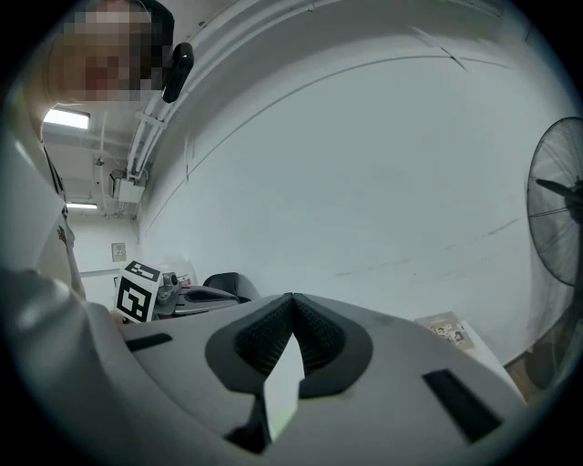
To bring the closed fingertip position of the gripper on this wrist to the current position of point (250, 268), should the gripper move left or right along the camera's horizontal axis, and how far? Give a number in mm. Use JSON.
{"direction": "left", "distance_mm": 251}

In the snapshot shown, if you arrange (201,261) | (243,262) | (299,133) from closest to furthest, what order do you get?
1. (299,133)
2. (243,262)
3. (201,261)

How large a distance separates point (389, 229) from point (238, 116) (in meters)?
1.280

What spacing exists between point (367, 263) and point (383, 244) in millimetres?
104

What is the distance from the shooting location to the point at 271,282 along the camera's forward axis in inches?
28.98

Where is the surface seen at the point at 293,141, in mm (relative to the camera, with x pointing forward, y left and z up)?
(665, -1, 472)

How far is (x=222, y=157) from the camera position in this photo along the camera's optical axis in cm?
92.1

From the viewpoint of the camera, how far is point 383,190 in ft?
1.627

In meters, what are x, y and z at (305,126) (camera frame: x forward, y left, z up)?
(0.635, -0.065, 0.554)

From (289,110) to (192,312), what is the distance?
990mm

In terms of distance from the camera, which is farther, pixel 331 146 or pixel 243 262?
pixel 243 262

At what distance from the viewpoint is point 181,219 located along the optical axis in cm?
123.0

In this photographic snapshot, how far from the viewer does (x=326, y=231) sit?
603 mm

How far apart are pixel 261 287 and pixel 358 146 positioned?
0.892 metres

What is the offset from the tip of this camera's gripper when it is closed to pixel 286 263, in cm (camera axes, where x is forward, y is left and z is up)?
(58.5, 2.9, -12.2)

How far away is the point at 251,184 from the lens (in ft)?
2.585

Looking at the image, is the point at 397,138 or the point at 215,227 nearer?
the point at 397,138

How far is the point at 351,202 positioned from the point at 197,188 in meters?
1.262

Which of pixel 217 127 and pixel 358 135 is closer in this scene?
pixel 358 135

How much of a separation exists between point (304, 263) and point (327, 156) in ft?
1.713

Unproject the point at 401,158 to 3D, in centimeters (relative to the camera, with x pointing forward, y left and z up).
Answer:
(45.6, -45.4, 29.8)

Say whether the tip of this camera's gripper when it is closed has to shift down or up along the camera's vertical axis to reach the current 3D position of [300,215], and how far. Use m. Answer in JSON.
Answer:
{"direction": "up", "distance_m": 0.121}

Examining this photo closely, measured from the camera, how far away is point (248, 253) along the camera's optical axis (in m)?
0.807

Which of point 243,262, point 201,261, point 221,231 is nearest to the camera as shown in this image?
point 243,262

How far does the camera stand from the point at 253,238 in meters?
0.785

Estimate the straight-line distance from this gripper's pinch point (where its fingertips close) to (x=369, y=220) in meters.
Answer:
0.533

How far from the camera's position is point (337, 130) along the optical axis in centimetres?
56.5
